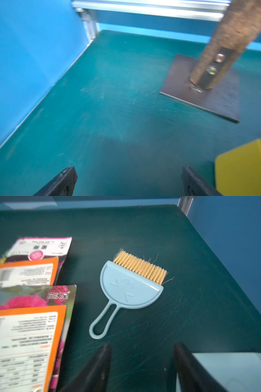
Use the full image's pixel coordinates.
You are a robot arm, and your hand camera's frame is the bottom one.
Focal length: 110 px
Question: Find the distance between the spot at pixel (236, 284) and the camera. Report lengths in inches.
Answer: 8.5 inches

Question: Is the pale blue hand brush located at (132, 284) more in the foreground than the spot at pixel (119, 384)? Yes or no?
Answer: no

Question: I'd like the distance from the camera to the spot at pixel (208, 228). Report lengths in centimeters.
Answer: 29.8 centimeters

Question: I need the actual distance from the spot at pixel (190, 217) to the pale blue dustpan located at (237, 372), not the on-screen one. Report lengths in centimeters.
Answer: 41.8 centimeters

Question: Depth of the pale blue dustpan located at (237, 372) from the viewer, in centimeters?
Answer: 14.3 centimeters

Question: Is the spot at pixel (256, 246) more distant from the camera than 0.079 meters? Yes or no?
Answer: yes

